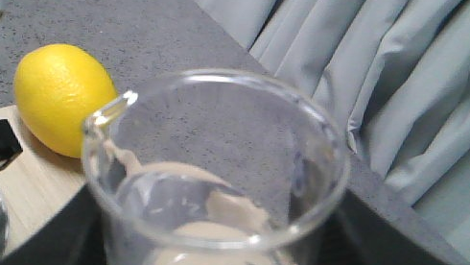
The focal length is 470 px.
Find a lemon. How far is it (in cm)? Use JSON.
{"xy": [66, 96], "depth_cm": 30.4}
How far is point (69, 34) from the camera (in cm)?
49.7
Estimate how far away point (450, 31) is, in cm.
50.3
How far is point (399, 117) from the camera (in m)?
0.542
